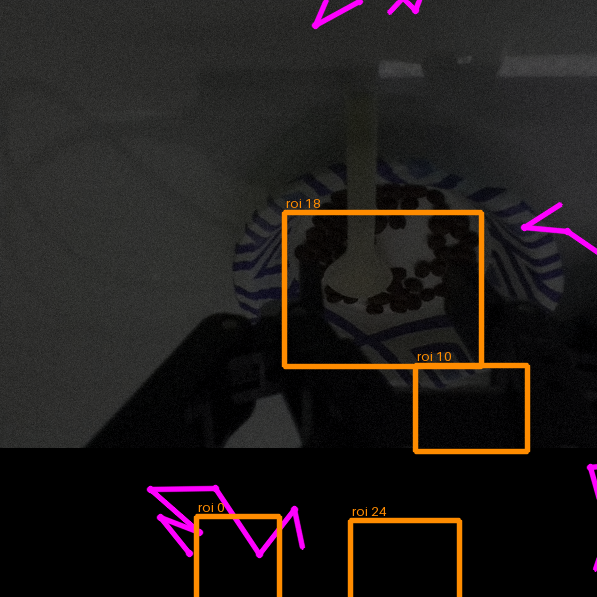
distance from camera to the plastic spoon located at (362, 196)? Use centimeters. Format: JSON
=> {"answer_cm": 17.7}
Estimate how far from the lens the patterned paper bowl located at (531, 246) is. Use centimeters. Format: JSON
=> {"answer_cm": 18.4}
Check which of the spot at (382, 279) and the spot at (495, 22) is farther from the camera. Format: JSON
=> {"answer": "spot at (382, 279)"}
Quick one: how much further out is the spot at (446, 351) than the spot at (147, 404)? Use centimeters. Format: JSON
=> {"answer_cm": 15.8}
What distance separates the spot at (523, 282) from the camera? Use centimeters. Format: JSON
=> {"answer_cm": 20.7}
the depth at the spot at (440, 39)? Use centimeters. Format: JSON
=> {"answer_cm": 17.2}
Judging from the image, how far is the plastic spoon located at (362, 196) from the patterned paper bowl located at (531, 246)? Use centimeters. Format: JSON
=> {"answer_cm": 7.2}
